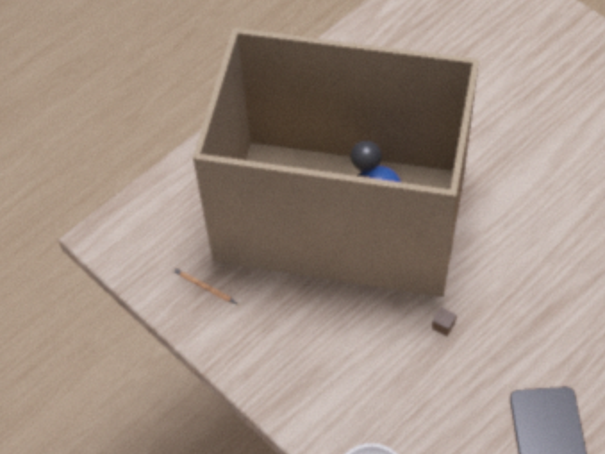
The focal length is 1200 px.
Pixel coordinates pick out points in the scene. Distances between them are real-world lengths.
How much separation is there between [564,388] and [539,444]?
0.260 feet

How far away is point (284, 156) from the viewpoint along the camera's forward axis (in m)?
1.64

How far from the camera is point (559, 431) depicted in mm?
1393

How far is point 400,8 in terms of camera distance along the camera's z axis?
1783mm

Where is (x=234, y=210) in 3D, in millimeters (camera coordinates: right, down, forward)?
(-81, -20, 1441)

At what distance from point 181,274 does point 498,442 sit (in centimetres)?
45.1

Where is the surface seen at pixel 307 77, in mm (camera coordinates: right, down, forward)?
(7, -186, 1515)

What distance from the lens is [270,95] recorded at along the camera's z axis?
155.9cm

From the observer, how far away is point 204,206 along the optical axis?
144.8 centimetres

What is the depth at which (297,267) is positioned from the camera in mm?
1521

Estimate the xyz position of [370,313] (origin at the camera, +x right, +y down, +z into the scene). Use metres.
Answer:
(0.085, 0.108, 1.500)

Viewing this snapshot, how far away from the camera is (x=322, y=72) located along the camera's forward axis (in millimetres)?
1501

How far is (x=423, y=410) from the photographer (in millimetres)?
1424

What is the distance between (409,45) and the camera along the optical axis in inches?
68.60
